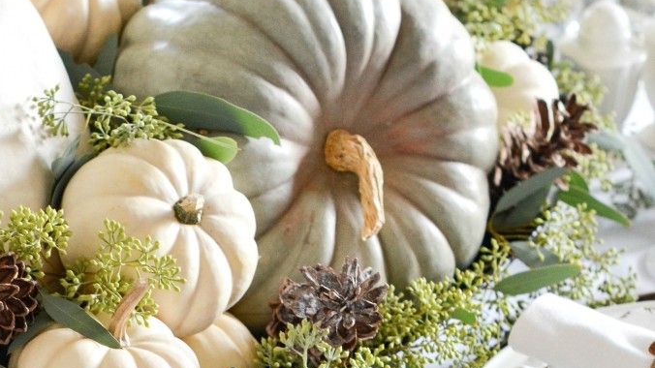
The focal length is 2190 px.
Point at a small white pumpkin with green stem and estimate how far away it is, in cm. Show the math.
Location: (171, 220)
Endpoints: (94, 158), (247, 287)
Span in pixels = √((247 − 94)² + (287 − 158)²) = 200 px
True span ≈ 10.4 cm
Distance from the camera = focal length × true span ÷ span in pixels = 2190 × 10.4 ÷ 200 = 113.9 cm
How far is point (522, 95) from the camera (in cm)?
137.5
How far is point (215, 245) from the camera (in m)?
1.14
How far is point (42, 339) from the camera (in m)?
1.09
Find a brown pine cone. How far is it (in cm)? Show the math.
Location: (331, 301)
Endpoints: (270, 307), (384, 295)
Span in pixels = √((384 − 270)² + (307 − 295)²) = 115 px
True span ≈ 6.0 cm
Distance from the camera = focal length × true span ÷ span in pixels = 2190 × 6.0 ÷ 115 = 114.3 cm
